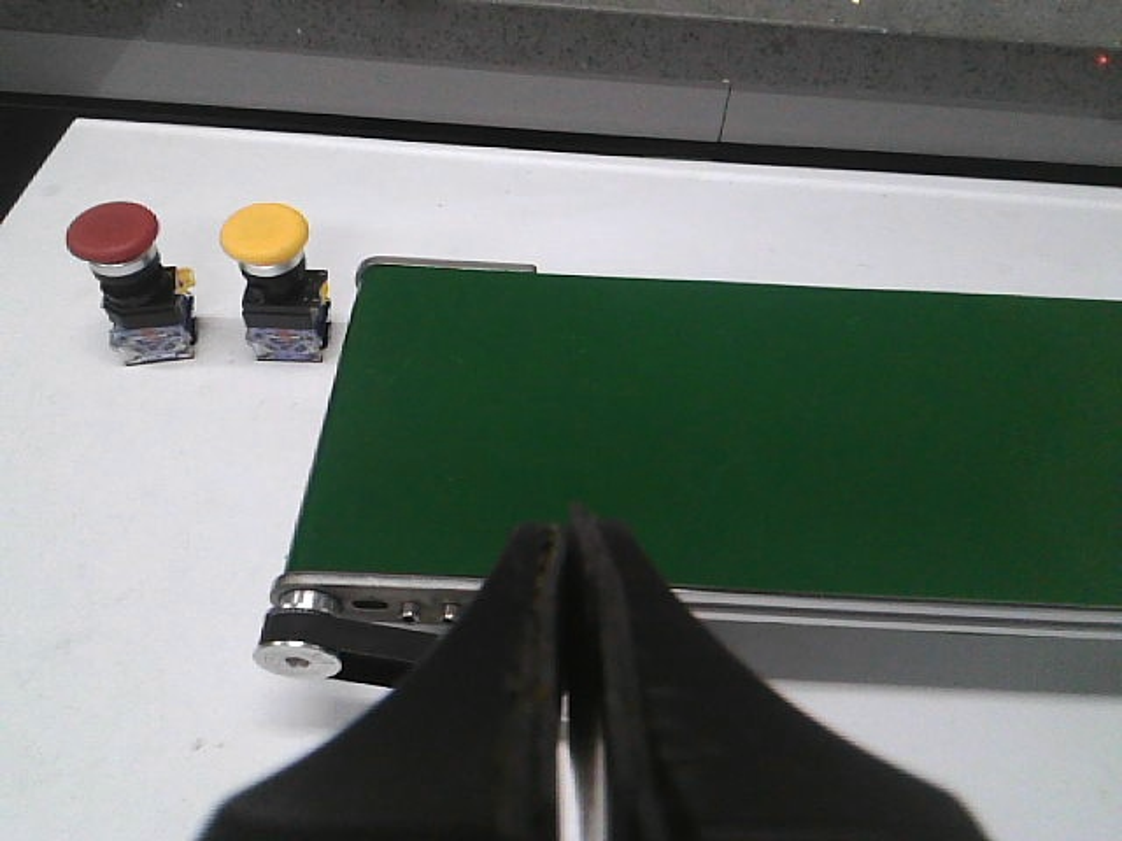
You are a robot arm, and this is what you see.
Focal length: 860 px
Suppose a robot drags the red-capped button seen at (114,232) a little to the left. Relative to the image, is that toward the centre or away from the centre? Format: JSON
Answer:
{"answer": "away from the centre"}
Would the red-capped button seen at (114,232) survive a crop that discards the left half of the image? Format: JSON
Answer:
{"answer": "no"}
